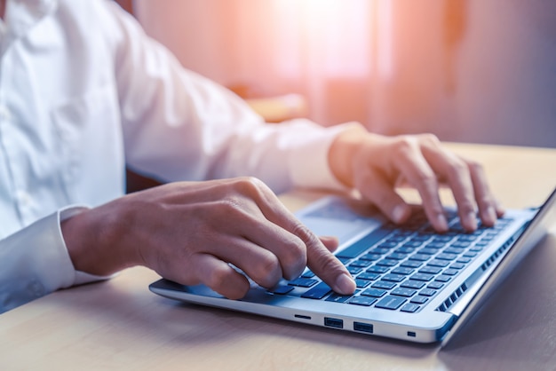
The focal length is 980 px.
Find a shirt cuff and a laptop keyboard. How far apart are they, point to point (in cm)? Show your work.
Shirt cuff: at (317, 161), depth ≈ 103.7 cm
Laptop keyboard: at (401, 264), depth ≈ 72.1 cm
Difference across the image ≈ 9.7 cm
Depth difference = 103.7 − 72.1 = 31.6 cm
Distance = √(difference across the image² + depth difference²) = √(9.7² + 31.6²) = 33.1 cm
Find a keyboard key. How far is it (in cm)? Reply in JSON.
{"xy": [364, 243], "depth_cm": 78.3}
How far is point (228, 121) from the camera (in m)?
1.193
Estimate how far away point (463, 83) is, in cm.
92.0
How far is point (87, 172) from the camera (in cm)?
108.9
